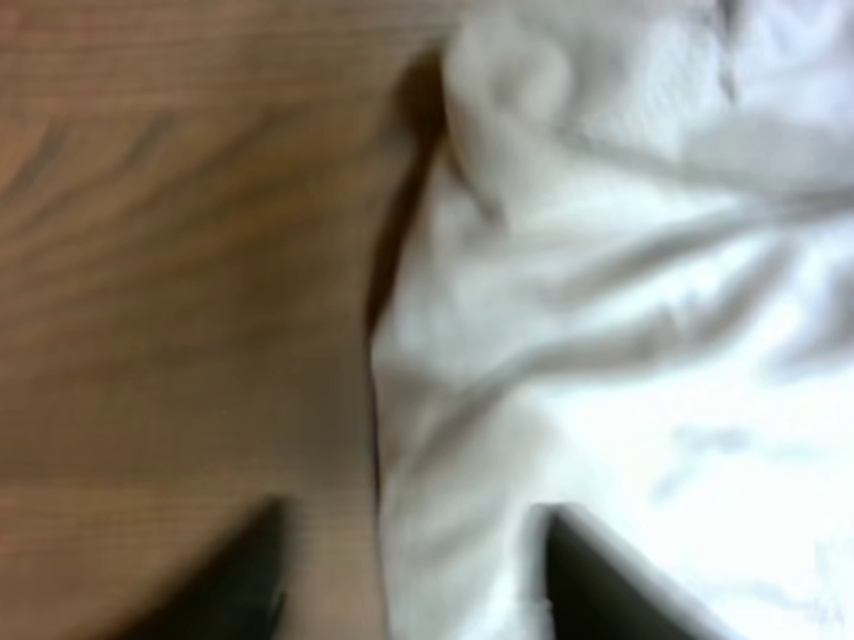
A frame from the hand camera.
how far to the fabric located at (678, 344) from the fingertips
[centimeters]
12.9
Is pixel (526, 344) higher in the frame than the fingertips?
yes
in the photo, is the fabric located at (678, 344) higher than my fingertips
yes
